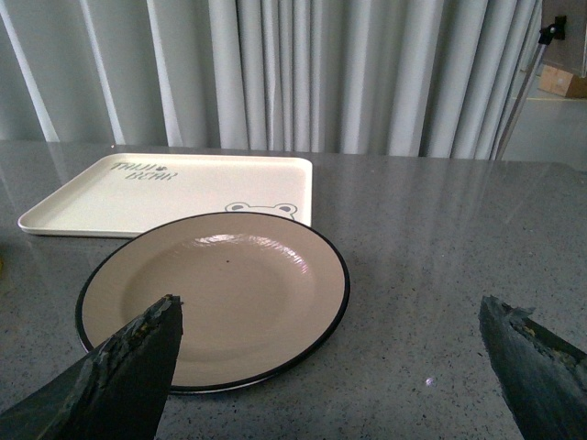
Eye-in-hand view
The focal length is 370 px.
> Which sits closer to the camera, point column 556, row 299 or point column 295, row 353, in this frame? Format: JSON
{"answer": "point column 295, row 353"}
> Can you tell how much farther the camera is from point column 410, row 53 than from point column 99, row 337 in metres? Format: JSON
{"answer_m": 0.36}
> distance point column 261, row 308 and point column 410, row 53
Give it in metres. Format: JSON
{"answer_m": 0.52}
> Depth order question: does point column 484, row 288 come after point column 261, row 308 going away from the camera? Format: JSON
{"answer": true}
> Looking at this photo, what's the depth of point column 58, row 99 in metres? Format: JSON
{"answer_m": 0.70}
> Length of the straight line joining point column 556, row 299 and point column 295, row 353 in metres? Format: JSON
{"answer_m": 0.29}
